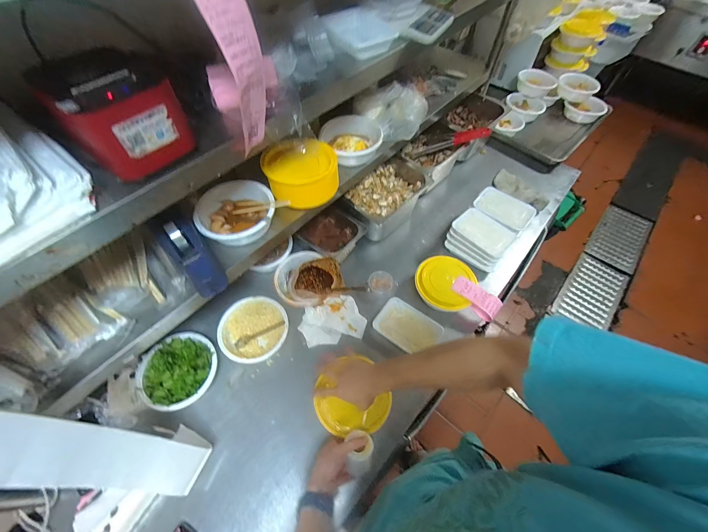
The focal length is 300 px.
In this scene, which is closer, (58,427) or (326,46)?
(58,427)

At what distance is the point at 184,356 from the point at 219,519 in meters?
0.342

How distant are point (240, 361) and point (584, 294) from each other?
6.348 ft

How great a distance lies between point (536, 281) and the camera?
178.8 centimetres

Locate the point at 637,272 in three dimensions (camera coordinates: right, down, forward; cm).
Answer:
(170.5, 3.6, 179.8)

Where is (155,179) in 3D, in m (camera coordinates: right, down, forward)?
(-0.283, -0.123, 0.425)

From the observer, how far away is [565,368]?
268mm

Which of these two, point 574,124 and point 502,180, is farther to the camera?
point 574,124

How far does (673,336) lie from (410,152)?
1.754m

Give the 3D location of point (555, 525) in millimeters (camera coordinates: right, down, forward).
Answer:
(129, 166, 192)

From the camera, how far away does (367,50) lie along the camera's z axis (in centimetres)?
61.7

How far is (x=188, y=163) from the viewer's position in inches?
17.73

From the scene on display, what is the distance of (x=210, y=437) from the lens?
2.238ft

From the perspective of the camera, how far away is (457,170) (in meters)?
1.245

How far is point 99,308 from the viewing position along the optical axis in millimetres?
566

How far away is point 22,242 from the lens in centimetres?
34.6

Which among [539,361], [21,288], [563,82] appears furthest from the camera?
[563,82]

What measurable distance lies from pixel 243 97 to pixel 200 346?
1.955ft

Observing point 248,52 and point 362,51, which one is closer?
point 248,52

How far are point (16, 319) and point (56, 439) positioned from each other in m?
0.267

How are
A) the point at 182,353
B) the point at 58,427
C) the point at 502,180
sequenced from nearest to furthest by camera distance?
the point at 58,427, the point at 182,353, the point at 502,180

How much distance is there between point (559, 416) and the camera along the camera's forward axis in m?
0.263

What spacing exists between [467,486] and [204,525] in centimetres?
59.3
